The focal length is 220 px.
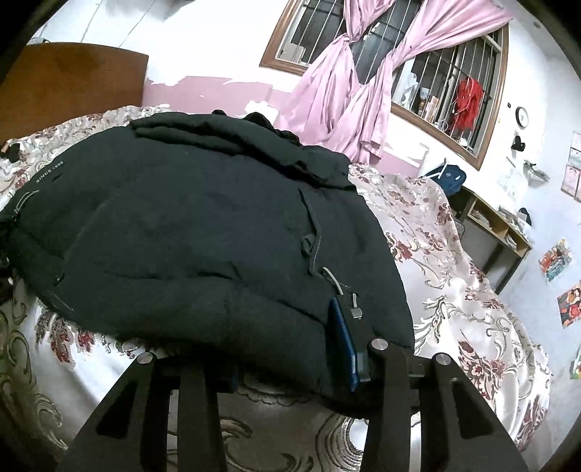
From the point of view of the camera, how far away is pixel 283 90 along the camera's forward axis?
115.8cm

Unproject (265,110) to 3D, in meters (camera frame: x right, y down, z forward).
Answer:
(-0.170, -0.868, 1.233)

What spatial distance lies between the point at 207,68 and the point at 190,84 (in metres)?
0.164

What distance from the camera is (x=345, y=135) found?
1217mm

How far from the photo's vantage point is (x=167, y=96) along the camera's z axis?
1159mm

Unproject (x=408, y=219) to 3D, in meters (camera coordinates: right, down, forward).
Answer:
(0.473, -0.109, 0.818)

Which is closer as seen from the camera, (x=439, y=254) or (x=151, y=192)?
(x=151, y=192)

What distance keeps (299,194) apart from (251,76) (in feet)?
4.444

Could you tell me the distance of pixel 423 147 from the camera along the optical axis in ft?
4.102

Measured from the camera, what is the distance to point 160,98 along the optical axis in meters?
1.163

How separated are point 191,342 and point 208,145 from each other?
0.325 m

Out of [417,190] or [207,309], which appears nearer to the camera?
[207,309]

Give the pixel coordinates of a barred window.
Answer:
[450,84]

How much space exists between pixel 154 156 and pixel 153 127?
12.1cm

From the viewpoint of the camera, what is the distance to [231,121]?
33.6 centimetres

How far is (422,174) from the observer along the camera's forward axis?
134.3cm

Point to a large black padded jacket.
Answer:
(203, 236)

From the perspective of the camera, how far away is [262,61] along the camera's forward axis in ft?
3.463

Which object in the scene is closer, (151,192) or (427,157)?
(151,192)

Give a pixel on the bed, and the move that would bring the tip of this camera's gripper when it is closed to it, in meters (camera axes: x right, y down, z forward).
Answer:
[453, 290], offset (0.359, 0.064, 0.265)
